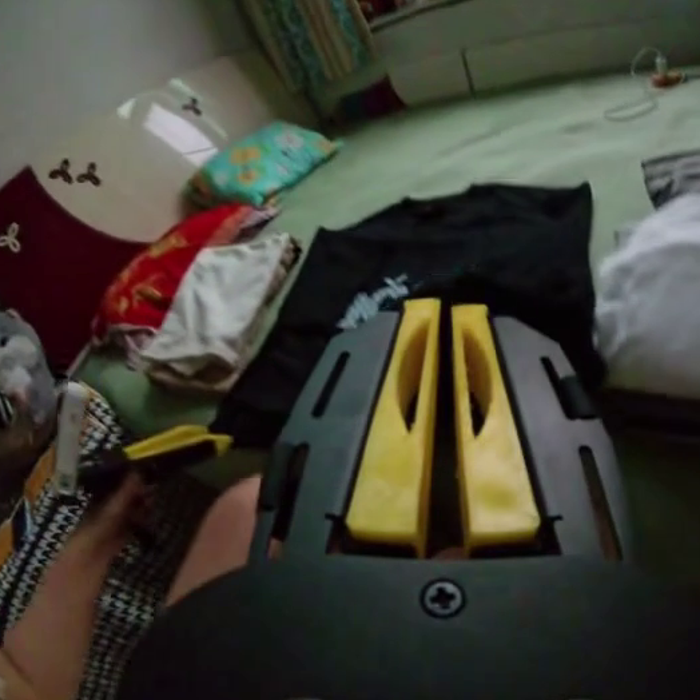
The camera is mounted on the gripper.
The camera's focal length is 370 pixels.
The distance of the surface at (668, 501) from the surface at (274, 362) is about 59.9 centimeters.
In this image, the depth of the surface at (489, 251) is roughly 56.4 centimeters.
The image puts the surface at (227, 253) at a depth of 89.9 centimeters.
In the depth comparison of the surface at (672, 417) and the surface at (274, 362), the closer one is the surface at (672, 417).
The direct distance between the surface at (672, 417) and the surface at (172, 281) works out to 120.4 centimeters.
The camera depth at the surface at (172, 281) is 108.9 centimeters.
